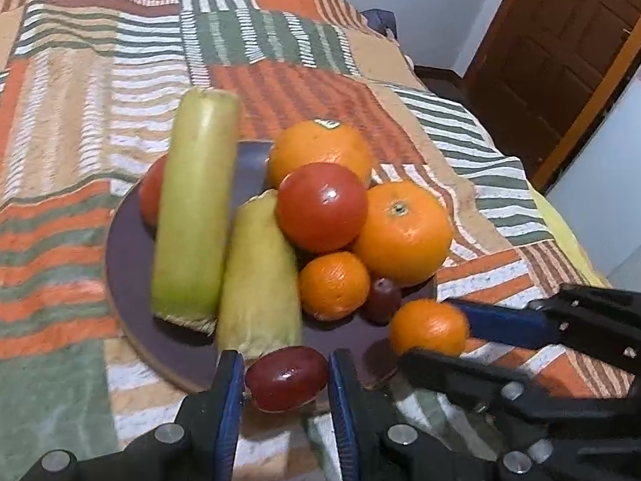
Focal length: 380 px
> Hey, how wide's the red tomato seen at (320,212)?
45 mm
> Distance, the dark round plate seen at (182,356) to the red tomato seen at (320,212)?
93 mm
